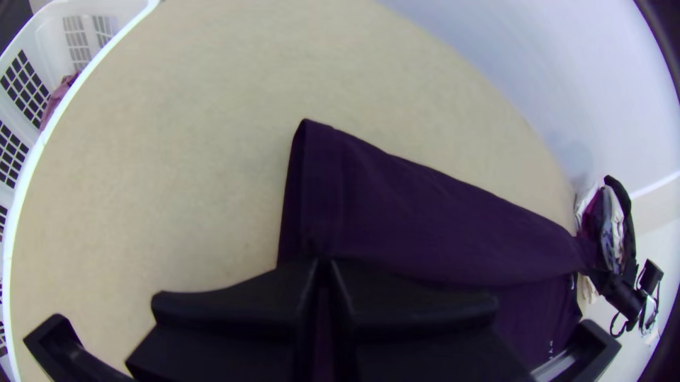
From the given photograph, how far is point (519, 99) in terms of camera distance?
38.4cm

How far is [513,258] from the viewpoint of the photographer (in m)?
0.208

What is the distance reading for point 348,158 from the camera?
16.8 centimetres

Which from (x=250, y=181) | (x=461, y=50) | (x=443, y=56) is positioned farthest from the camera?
(x=461, y=50)

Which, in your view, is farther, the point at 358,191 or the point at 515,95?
the point at 515,95

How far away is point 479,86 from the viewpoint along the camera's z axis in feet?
0.966

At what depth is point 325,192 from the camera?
15.8cm

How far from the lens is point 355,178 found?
6.54 inches

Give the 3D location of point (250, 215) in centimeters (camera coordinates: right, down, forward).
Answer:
(-4.3, 1.2, 14.1)

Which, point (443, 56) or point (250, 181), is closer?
point (250, 181)

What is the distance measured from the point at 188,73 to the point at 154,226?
0.379ft

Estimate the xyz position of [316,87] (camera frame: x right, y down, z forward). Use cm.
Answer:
(-0.5, -8.7, 18.3)

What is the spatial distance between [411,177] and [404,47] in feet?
0.599

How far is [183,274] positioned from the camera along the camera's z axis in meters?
0.119

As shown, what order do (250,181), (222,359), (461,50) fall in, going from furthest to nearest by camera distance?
(461,50)
(250,181)
(222,359)

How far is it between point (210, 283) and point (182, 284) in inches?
0.69

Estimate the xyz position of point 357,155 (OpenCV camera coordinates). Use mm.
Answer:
(24, -28, 170)

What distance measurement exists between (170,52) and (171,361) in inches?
8.51

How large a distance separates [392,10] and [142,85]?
33.7 centimetres

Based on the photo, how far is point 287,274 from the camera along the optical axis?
0.073 metres

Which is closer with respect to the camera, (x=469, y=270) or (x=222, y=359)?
(x=222, y=359)

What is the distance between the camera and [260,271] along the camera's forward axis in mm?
134

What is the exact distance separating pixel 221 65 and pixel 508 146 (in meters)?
0.374
